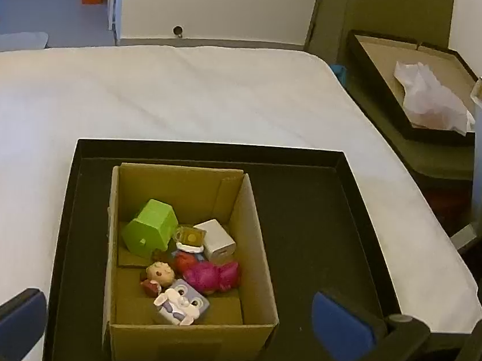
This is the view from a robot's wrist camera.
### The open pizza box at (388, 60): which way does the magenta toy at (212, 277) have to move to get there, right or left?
right

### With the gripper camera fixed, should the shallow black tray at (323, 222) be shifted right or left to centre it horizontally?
left

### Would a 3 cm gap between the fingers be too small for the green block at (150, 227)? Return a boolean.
true

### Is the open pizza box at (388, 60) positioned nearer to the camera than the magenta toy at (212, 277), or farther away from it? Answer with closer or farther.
farther

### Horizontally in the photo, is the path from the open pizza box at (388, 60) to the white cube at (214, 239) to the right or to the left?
left

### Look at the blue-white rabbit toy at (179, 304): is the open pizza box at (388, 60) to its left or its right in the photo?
right

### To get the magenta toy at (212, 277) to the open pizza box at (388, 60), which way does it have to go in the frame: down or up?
up

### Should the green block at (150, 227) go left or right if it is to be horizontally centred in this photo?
right

